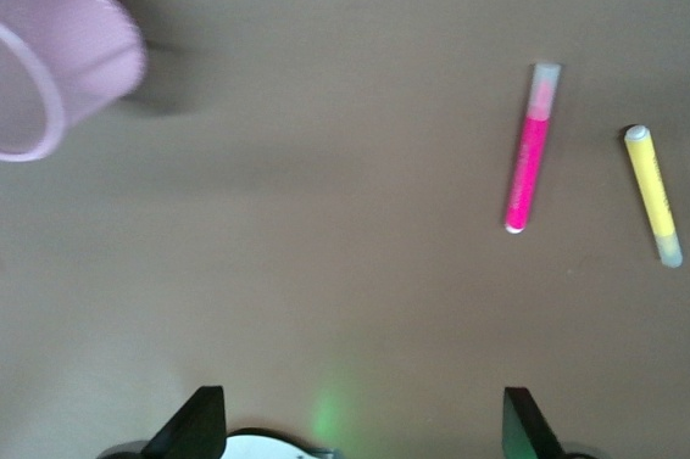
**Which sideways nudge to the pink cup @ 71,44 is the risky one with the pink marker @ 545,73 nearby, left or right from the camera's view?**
Right

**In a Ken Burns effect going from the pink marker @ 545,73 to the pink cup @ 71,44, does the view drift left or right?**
Left

